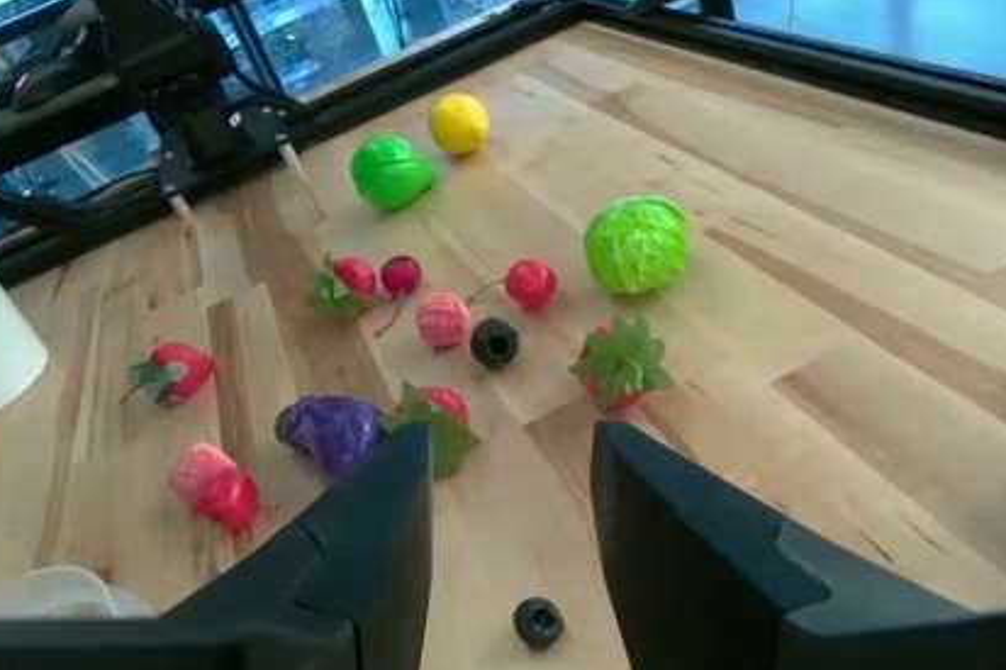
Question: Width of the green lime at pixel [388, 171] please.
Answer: 0.05 m

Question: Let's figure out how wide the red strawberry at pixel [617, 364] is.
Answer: 0.03 m

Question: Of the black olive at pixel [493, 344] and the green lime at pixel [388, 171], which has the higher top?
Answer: the green lime

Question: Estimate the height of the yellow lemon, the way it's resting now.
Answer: 0.04 m

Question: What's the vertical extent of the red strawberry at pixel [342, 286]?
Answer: 0.03 m

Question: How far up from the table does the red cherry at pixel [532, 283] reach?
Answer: 0.02 m

